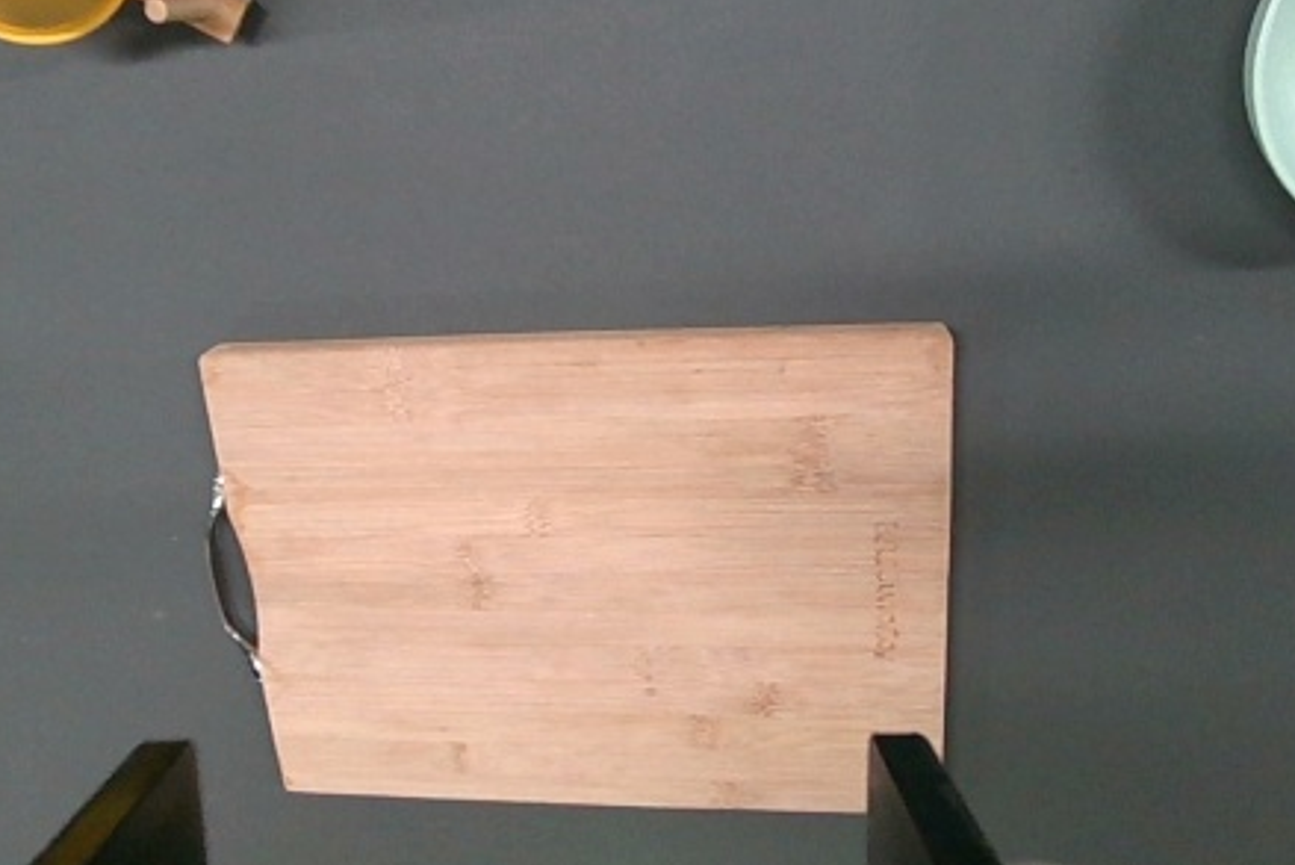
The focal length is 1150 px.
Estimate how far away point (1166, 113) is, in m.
0.439
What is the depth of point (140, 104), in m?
0.497
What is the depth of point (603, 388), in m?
0.493
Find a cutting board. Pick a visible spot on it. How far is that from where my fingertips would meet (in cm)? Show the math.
Where the fingertips would meet: pixel (539, 811), depth ≈ 16.4 cm
Cutting board: pixel (573, 565), depth ≈ 52.3 cm
Forward = object depth - fingertip depth = 52.3 - 16.4 = 35.9 cm
Right of the fingertips ≈ -0.7 cm
Down from the fingertips ≈ 2.3 cm
Distance = √(forward² + right² + down²) = √(35.9² + (-0.7)² + 2.3²) = 36.0 cm
